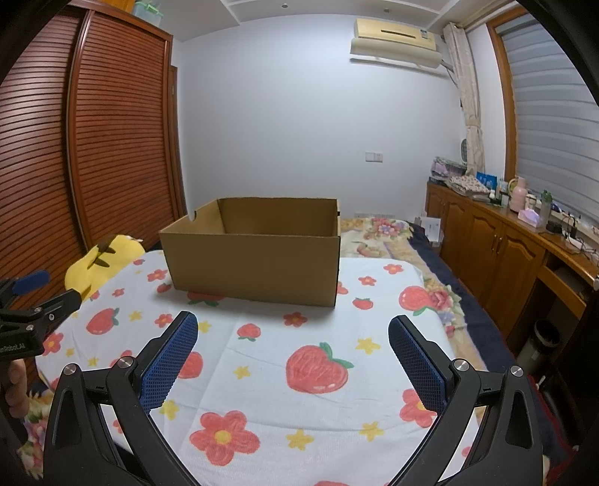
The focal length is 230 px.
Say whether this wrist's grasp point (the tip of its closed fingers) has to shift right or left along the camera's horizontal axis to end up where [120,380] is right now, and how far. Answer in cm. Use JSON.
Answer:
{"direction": "left", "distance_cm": 5.8}

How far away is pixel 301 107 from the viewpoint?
5.960ft

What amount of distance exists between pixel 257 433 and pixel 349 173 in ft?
7.027

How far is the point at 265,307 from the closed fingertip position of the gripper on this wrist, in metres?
0.243

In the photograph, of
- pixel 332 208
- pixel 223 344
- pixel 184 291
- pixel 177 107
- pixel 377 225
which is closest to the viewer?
pixel 223 344

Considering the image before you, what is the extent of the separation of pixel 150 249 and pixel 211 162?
54.98 inches

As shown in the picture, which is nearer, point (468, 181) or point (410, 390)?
point (410, 390)

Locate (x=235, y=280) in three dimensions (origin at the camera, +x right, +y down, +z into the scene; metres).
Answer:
(-0.094, 0.053, 0.361)

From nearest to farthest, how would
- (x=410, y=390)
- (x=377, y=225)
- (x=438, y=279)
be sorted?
1. (x=410, y=390)
2. (x=438, y=279)
3. (x=377, y=225)

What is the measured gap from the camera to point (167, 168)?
1.161 meters

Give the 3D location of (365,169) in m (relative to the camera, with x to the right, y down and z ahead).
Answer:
(0.672, -0.729, 2.006)

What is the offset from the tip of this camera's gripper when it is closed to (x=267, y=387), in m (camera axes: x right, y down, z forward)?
(-0.031, 0.122, 0.097)

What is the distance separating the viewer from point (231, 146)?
2027 millimetres

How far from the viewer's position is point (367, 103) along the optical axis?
5.683 ft

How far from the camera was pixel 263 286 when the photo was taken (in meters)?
0.357

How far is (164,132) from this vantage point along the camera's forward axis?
3.518 feet

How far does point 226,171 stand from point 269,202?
1.834 meters

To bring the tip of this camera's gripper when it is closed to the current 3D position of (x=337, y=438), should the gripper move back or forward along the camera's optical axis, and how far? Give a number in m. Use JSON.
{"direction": "forward", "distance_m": 0.033}

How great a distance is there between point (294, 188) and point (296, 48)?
142.6 cm

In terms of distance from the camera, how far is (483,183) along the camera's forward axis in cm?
133.6

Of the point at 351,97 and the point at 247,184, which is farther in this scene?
the point at 247,184

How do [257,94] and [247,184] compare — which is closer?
[257,94]

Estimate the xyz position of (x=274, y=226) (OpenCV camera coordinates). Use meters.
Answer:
(-0.047, -0.051, 0.555)

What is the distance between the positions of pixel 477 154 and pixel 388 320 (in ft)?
6.518

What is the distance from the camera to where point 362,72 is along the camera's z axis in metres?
1.600

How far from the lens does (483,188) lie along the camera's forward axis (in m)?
1.275

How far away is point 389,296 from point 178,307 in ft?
1.197
